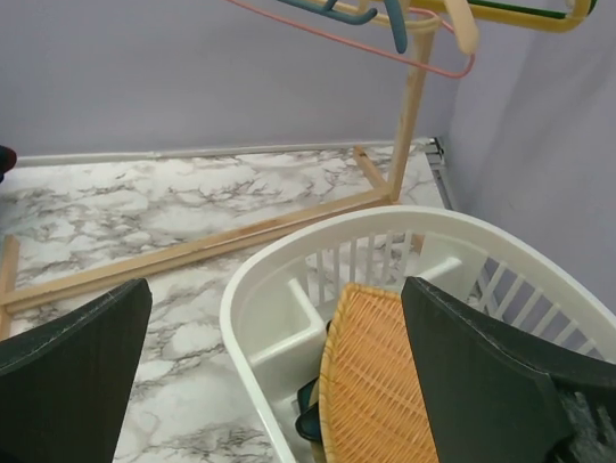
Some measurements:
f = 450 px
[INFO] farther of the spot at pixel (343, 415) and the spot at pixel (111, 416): the spot at pixel (343, 415)
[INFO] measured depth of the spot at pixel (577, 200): 49.3 centimeters
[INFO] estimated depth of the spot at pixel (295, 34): 69.7 centimeters
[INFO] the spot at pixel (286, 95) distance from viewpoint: 77.5 centimeters
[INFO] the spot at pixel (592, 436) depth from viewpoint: 5.8 centimeters
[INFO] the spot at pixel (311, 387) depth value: 50.2 centimeters
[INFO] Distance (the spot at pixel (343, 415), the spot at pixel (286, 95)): 54.0 centimeters
